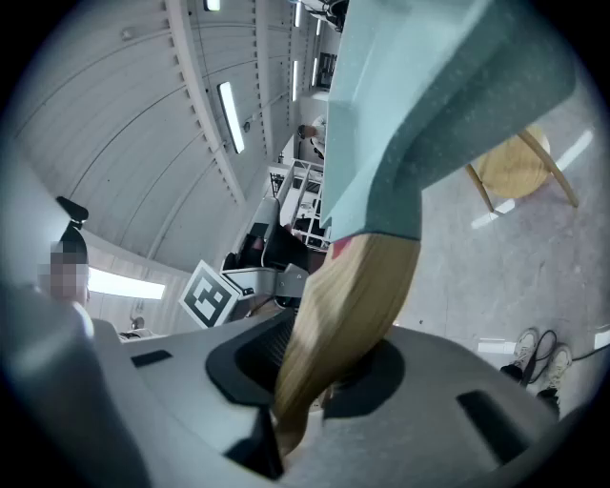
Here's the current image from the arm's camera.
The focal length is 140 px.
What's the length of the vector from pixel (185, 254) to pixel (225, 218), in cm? approximately 125.3 centimetres
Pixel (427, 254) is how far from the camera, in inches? approximately 41.1 inches
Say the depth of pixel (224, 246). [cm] approximately 319.3 centimetres
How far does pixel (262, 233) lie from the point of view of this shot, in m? approximately 0.184 metres
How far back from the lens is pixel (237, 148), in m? approximately 2.090 metres
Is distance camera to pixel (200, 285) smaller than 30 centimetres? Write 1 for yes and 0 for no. 1
